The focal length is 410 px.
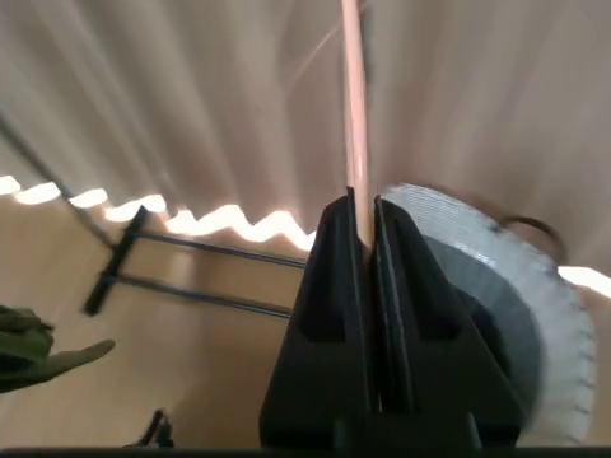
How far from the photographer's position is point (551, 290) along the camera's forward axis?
0.712 m

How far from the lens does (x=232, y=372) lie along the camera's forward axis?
1081mm

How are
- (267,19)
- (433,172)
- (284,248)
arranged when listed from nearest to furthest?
(267,19)
(433,172)
(284,248)

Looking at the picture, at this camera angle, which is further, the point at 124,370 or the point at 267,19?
the point at 124,370

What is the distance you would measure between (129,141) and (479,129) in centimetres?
80.0

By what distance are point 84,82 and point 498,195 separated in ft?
3.156

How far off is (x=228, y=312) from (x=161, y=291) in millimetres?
210

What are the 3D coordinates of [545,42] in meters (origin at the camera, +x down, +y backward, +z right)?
(-0.311, -0.654, 0.400)

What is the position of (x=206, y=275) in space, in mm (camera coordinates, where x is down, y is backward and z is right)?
(135, -1214, -283)

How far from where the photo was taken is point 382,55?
0.716 metres

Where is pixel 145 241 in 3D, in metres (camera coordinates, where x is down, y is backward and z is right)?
(0.037, -1.282, -0.482)

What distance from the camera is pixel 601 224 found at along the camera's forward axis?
0.982 metres

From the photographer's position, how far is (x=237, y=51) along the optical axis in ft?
2.476

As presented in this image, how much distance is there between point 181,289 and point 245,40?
72.8 cm

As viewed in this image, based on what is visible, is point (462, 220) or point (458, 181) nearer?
point (462, 220)

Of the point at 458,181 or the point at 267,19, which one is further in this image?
the point at 458,181

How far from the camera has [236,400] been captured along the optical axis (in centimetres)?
104.5

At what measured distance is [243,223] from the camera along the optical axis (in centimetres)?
125.4

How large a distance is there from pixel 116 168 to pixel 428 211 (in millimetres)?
798

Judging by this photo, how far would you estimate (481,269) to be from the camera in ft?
2.784

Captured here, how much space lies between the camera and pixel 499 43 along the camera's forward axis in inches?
26.31

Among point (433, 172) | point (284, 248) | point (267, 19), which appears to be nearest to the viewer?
point (267, 19)

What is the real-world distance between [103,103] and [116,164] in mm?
213
